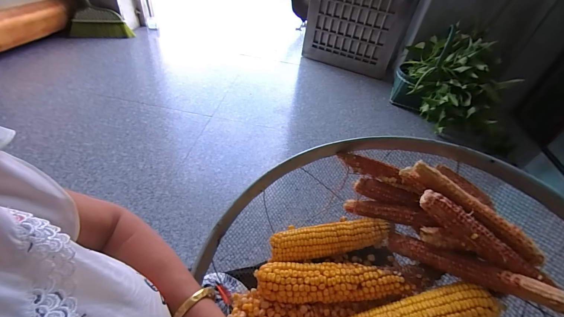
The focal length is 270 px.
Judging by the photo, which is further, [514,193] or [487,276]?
[514,193]

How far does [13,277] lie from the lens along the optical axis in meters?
0.168

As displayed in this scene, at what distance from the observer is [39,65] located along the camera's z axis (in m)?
1.363

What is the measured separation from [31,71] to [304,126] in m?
1.373

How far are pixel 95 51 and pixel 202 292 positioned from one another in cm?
174.8

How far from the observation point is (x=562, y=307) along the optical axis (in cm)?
28.4

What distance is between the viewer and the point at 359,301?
1.230 feet

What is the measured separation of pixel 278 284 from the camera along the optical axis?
1.202ft

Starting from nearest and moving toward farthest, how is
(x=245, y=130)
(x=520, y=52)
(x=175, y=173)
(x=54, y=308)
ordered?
(x=54, y=308) < (x=175, y=173) < (x=245, y=130) < (x=520, y=52)

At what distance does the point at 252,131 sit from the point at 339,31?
98.1 cm

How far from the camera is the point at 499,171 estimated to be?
374 millimetres

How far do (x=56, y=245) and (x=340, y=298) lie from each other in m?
0.323

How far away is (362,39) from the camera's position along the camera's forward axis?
1.697 m

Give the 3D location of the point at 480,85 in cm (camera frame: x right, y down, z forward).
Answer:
(92.2, -34.1, 123.9)

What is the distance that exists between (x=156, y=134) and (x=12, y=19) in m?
0.931

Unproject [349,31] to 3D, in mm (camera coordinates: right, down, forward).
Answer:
(427, -808, 1697)

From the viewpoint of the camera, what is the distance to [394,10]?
1537 mm

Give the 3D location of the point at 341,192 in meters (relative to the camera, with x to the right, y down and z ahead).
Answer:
(0.105, 0.060, 0.471)

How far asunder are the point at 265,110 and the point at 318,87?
41.6cm

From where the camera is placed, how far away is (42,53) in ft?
4.729

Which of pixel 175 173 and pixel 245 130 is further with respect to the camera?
pixel 245 130

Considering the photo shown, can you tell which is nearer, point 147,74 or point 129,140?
point 129,140

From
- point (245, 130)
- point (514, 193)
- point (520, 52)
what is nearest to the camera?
point (514, 193)
